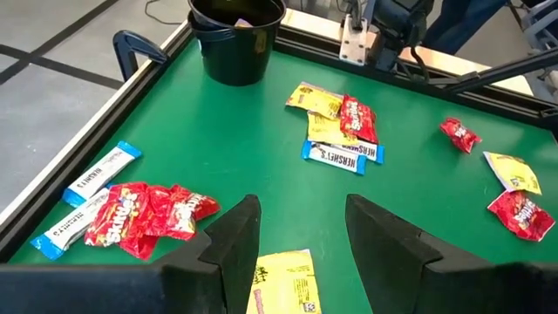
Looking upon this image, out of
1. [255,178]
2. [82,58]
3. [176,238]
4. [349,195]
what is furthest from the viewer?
[82,58]

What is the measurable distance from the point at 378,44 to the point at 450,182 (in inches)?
10.82

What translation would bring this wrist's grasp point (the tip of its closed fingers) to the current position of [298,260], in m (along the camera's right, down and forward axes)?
(0.010, 0.094, 0.207)

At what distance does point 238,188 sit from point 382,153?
229mm

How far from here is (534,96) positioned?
581mm

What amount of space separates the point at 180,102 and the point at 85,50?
1.808 meters

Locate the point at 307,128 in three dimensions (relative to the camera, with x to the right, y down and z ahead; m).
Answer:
(0.042, -0.049, 0.446)

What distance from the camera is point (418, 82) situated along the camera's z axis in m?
0.541

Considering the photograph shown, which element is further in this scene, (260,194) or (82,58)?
(82,58)

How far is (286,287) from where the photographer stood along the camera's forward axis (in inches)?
11.66

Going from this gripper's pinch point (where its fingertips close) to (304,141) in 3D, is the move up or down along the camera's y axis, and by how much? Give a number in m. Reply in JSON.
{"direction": "up", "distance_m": 0.046}

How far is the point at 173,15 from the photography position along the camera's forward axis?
84.81 inches

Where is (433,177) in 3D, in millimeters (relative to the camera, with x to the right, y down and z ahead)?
(234, 27, 430)

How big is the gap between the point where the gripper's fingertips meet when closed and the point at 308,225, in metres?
0.252

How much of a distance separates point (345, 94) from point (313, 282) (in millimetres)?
337

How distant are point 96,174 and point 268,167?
0.212 metres

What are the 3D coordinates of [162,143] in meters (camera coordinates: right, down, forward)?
(-0.164, -0.022, 0.390)

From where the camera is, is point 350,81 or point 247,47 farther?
point 350,81

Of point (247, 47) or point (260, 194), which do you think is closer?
point (260, 194)

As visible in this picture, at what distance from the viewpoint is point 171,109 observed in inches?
16.86

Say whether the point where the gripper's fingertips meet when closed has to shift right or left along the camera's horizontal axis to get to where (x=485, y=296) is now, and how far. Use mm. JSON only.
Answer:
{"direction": "right", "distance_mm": 22}

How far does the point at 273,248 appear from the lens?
0.328 meters

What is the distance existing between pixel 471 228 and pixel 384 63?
1.044ft

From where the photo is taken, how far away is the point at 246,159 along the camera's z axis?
39.7 cm

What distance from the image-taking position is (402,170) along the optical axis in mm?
429

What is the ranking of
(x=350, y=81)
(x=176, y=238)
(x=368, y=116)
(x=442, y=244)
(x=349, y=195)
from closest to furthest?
(x=442, y=244)
(x=349, y=195)
(x=176, y=238)
(x=368, y=116)
(x=350, y=81)

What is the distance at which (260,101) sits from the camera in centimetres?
46.9
